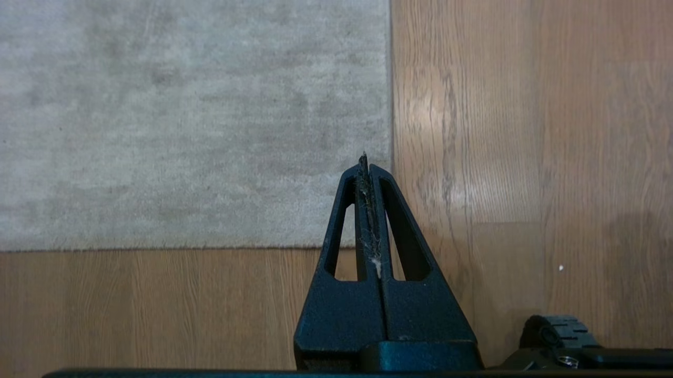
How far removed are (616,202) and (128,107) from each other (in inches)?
37.03

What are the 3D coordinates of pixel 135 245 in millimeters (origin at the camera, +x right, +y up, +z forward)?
(-389, -97, 652)

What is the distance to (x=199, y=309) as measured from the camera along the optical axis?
0.645m

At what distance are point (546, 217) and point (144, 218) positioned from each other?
0.757 meters

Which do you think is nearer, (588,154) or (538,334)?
(538,334)

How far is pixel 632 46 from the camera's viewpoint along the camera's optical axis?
2.065 ft

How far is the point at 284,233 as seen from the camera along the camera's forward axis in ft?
2.056

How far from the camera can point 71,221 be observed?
2.148ft

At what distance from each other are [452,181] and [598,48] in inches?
14.75

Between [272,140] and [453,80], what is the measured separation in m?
0.362

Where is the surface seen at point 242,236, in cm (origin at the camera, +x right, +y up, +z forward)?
(-17.7, -7.6, 63.5)

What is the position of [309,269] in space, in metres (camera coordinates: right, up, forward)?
(-0.051, -0.139, 0.639)

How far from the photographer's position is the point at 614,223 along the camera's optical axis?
615 mm

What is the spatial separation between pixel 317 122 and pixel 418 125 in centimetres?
18.9

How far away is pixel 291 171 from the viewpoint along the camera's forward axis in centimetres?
63.6

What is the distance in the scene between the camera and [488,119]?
2.080ft

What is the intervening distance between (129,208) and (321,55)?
0.474 meters

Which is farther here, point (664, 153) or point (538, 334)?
point (664, 153)

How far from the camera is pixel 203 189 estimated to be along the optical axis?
0.644 meters

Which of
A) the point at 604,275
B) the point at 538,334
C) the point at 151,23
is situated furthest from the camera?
the point at 151,23

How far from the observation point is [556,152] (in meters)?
0.626

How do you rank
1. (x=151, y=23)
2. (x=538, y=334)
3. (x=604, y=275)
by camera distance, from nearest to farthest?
(x=538, y=334), (x=604, y=275), (x=151, y=23)
